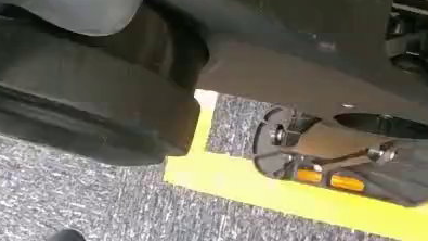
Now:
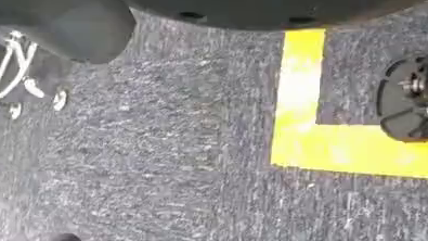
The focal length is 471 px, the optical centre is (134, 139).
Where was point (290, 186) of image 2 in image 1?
[177, 202]
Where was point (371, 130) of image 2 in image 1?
[246, 164]
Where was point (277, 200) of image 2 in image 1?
[165, 213]
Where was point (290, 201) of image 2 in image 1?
[175, 216]
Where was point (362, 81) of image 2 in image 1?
[247, 119]
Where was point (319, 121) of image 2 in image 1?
[207, 148]
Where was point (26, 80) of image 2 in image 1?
out of view
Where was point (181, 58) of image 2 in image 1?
hidden
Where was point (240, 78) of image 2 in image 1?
hidden
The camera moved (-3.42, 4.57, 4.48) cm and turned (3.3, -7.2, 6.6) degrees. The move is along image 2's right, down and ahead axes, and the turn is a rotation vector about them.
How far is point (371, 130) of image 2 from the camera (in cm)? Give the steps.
Same point in image 1: (246, 164)
Lens distortion: small
With the camera's turn undone = (246, 164) rotated by (-3.3, 7.2, -6.6) degrees = (315, 176)
Parallax in x = 315 - 371 = -56 px
Pixels from centre = 315 - 134 = 181 px
Depth = (focal length · move right - pixels from centre · move ahead) / parallax = (471 · (-3.42) - 181 · 4.48) / (-56) = (-1610.82 - 810.88) / (-56) = -2421.7 / (-56) = 43.2 cm
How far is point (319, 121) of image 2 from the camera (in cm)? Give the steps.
Same point in image 1: (207, 148)
Lens distortion: small
With the camera's turn undone = (207, 148) rotated by (-3.3, 7.2, -6.6) degrees = (271, 164)
Parallax in x = 271 - 319 = -48 px
Pixels from centre = 271 - 134 = 137 px
Depth = (focal length · move right - pixels from centre · move ahead) / parallax = (471 · (-3.42) - 137 · 4.48) / (-48) = (-1610.82 - 613.76) / (-48) = -2224.58 / (-48) = 46.3 cm
